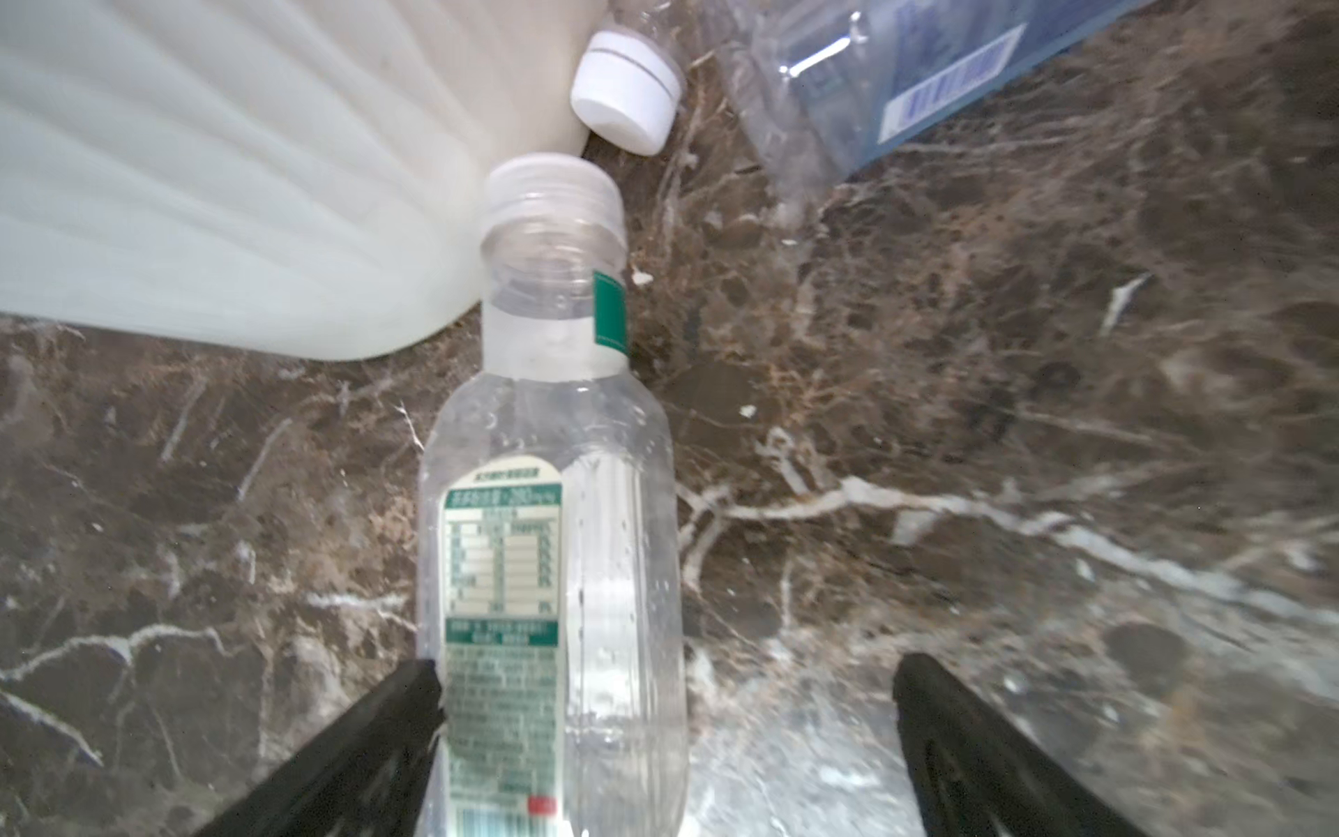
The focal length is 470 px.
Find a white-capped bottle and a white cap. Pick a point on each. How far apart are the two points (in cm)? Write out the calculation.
White-capped bottle: at (551, 617), depth ≈ 9.2 cm
White cap: at (630, 82), depth ≈ 13.7 cm
Gap in the image plane ≈ 12.9 cm
Depth gap = 13.7 - 9.2 = 4.5 cm
Distance = √(gap in the image plane² + depth gap²) = √(12.9² + 4.5²) = 13.7 cm
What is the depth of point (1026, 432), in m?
0.127
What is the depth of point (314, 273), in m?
0.125
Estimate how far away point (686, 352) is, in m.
0.155
